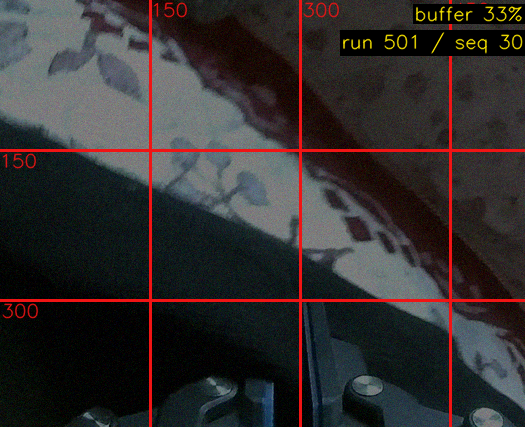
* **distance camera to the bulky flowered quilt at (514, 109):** 39 centimeters
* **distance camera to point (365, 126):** 41 centimeters
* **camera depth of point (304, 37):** 38 centimeters
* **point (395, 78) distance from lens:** 38 centimeters
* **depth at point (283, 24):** 38 centimeters
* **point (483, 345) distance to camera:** 32 centimeters
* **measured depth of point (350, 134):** 41 centimeters
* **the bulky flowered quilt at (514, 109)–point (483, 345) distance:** 28 centimeters
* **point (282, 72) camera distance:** 38 centimeters
